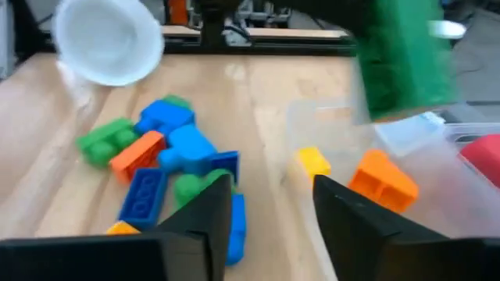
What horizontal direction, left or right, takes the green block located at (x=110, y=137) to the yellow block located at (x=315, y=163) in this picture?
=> right
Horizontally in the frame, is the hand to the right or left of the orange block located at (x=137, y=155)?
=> right
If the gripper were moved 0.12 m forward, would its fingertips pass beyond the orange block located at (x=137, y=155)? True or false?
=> False
